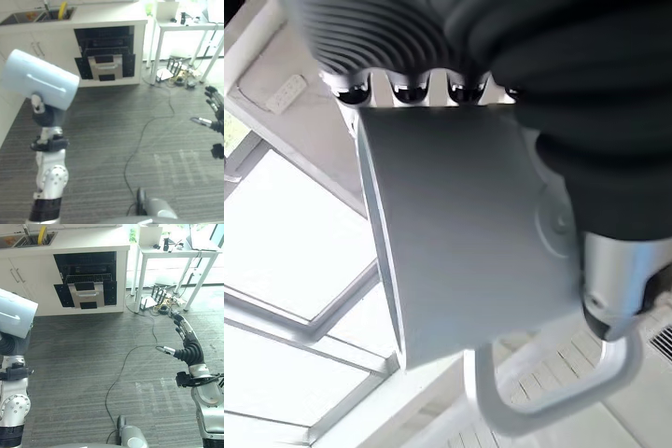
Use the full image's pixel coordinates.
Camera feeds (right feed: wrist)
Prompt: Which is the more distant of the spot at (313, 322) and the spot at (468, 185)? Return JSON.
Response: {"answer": "spot at (313, 322)"}

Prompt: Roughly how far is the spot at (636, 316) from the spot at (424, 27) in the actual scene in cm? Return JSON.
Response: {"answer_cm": 9.3}

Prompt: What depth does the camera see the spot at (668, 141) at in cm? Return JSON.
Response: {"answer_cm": 5.0}

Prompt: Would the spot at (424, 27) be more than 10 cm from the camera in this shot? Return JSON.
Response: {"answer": false}

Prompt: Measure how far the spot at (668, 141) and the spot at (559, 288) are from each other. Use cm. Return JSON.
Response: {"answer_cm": 4.7}

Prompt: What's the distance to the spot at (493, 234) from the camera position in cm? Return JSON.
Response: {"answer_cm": 7.8}

